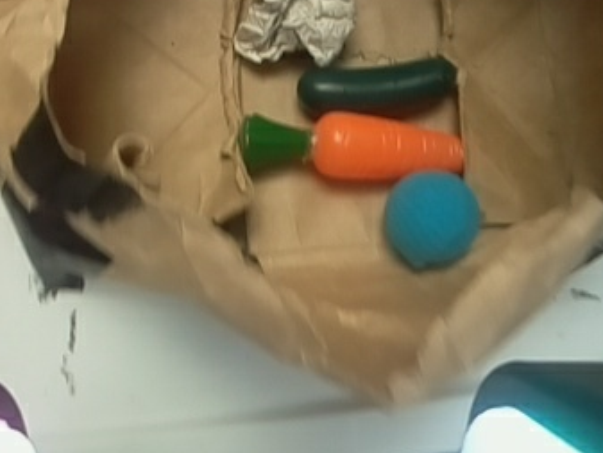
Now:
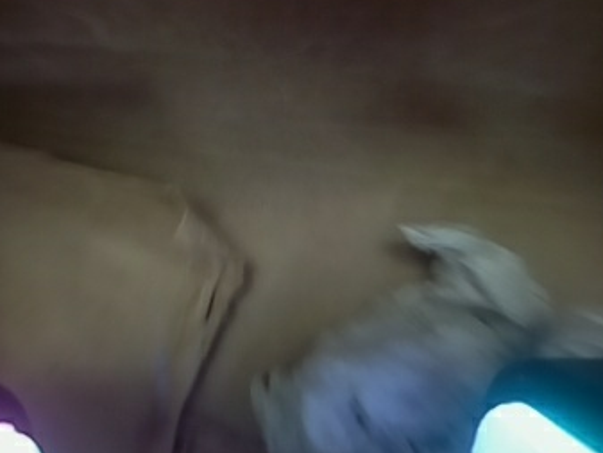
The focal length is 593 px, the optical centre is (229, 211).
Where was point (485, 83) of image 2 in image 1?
out of view
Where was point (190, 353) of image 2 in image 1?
[230, 22]
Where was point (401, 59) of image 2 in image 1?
out of view
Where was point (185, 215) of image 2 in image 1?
out of view
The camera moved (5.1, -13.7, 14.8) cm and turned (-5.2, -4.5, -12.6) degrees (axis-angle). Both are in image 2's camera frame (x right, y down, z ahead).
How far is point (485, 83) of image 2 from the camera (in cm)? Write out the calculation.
In image 1: out of view, so can't triangulate
Depth by eye ≈ 10.9 cm
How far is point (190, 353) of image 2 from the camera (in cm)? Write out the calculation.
In image 1: (230, 22)
Lens distortion: small
Corrected for the turn = (230, 22) rotated by (5.2, 4.5, 12.6) degrees = (326, -30)
Shift in y = -30 − 353 = -383 px
Pixels from centre = -30 − 211 = -241 px
Depth = (focal length × move down − pixels from centre × move ahead) ÷ shift = (593 × (-13.7) − (-241) × 14.8) ÷ (-383) = (-8124.1 − (-3566.8)) ÷ (-383) = -4557.3 ÷ (-383) = 11.9 cm
